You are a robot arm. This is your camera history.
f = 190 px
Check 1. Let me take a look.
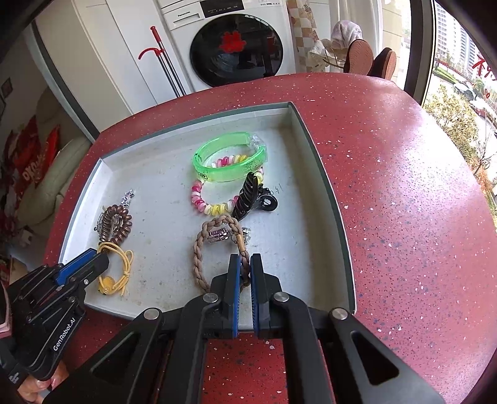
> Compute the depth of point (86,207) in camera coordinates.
about 202 mm
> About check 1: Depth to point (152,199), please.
about 196 mm
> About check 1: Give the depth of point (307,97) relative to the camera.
about 249 mm
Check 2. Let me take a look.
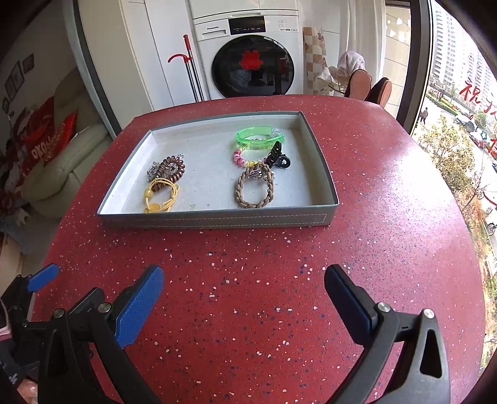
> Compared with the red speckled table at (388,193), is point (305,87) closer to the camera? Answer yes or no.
no
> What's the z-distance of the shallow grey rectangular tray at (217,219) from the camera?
about 191 mm
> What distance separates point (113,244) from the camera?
about 215 mm
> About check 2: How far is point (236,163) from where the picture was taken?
about 262 mm
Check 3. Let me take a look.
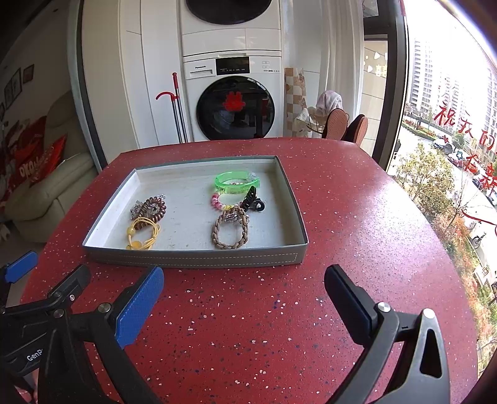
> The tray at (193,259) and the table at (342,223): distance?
about 211 mm
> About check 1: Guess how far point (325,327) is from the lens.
about 63 mm
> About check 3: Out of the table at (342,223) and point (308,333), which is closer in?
point (308,333)
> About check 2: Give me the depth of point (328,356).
about 118 mm
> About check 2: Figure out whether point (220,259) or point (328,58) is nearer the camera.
point (220,259)
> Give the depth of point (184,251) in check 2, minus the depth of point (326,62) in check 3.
-614 mm
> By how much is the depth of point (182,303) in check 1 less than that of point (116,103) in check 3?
584 mm
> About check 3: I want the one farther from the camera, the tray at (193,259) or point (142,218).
point (142,218)
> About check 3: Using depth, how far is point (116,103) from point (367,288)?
about 1178 mm
